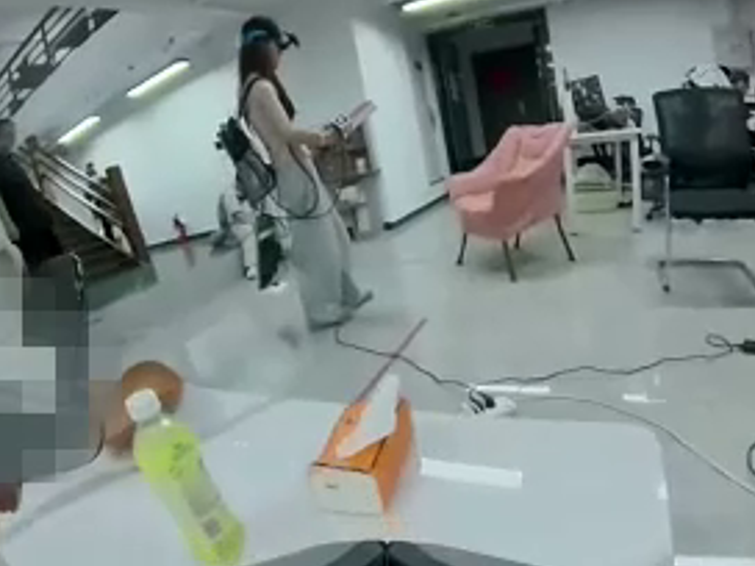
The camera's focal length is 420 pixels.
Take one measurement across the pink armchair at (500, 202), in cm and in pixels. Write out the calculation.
Real span ≈ 65.1 cm
Edges: (453, 203), (562, 201)
Apparent span = sqrt((562 - 453)^2 + (203 - 201)^2) = 109 px
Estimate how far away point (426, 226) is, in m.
4.31
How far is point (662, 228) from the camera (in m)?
2.74
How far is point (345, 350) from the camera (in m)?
1.93
